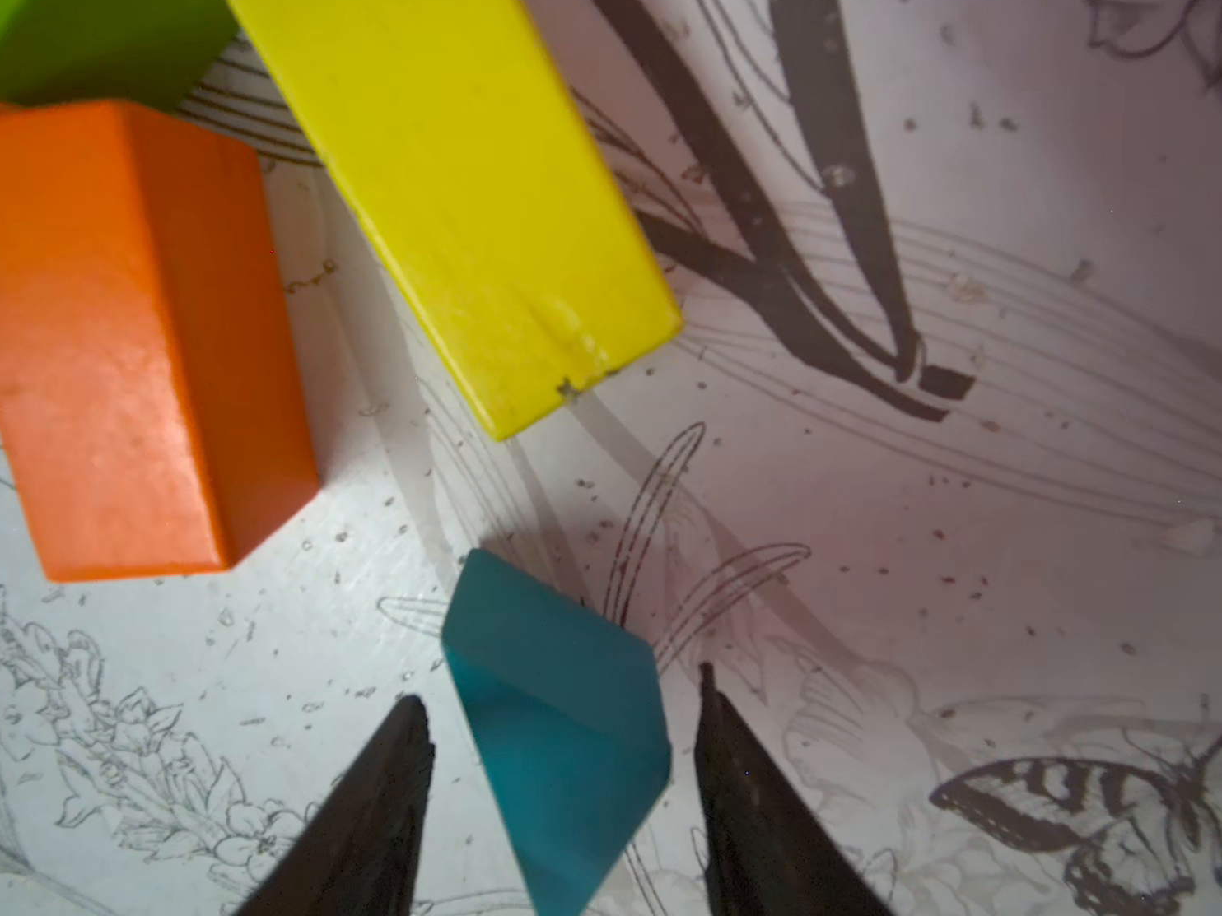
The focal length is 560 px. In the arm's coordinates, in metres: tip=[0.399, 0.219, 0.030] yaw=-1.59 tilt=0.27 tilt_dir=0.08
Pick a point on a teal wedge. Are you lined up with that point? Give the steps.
Teal wedge: pixel (554, 749)
Going straight down, the gripper lands at: (561, 729)
Offset right in the picture ≈ -0.001 m
Offset up in the picture ≈ 0.004 m
Picture right, in the arm's axes = (cos(yaw), sin(yaw)) = (cos(-1.59), sin(-1.59)) = (-0.019, -1.000)
Picture up, in the arm's axes = (-sin(yaw), cos(yaw)) = (1.000, -0.019)
Move = offset right × picture right + offset up × picture up = -0.001 × (-0.019, -1.000) + 0.004 × (1.000, -0.019) = (0.004, 0.001) m
Target = tip + move = (0.399, 0.219) + (0.004, 0.001) = (0.403, 0.220) m
Distance to move = √(0.004² + 0.001²) = 0.004 m
Lined up (within 0.02 m)? 0.004 < 0.02, so yes
